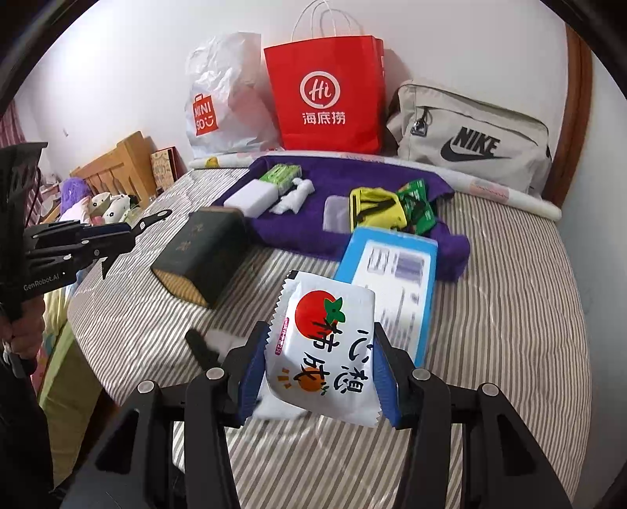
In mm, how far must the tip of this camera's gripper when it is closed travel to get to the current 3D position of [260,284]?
176

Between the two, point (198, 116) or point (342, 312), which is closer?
point (342, 312)

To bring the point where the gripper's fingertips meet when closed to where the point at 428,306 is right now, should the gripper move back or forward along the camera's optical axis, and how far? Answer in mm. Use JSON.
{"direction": "forward", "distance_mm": 49}

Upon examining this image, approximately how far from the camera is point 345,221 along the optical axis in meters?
0.33

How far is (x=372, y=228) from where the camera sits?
0.800 feet

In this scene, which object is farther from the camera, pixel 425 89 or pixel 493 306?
pixel 425 89

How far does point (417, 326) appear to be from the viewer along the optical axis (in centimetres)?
16.8

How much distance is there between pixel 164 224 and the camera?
41.0 centimetres

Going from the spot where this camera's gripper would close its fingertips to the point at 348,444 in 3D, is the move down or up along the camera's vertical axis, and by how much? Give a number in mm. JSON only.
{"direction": "down", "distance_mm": 115}

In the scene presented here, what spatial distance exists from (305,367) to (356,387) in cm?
2.5

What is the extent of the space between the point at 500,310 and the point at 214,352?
0.32 metres

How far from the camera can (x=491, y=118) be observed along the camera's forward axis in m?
0.30

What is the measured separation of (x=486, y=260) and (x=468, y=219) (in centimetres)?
9.0

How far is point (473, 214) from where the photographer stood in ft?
1.12

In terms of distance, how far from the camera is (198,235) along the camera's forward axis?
0.26 meters

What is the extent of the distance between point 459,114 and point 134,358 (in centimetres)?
64.3

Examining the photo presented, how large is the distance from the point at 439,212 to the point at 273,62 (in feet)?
1.47

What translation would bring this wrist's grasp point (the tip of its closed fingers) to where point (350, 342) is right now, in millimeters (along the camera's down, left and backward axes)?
(-3, -13, 28)

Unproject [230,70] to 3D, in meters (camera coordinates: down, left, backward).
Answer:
(-0.429, 0.193, -0.371)

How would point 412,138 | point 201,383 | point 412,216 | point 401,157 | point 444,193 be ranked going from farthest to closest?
point 401,157
point 412,138
point 444,193
point 412,216
point 201,383

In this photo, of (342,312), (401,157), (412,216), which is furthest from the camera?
(401,157)

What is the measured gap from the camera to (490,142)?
1.032 feet

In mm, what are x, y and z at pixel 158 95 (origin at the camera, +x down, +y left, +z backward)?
(-636, 595, -577)

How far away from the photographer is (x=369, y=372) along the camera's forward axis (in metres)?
0.10

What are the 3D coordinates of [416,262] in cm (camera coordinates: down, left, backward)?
(-0.4, -8.9, -20.9)

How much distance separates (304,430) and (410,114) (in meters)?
0.52
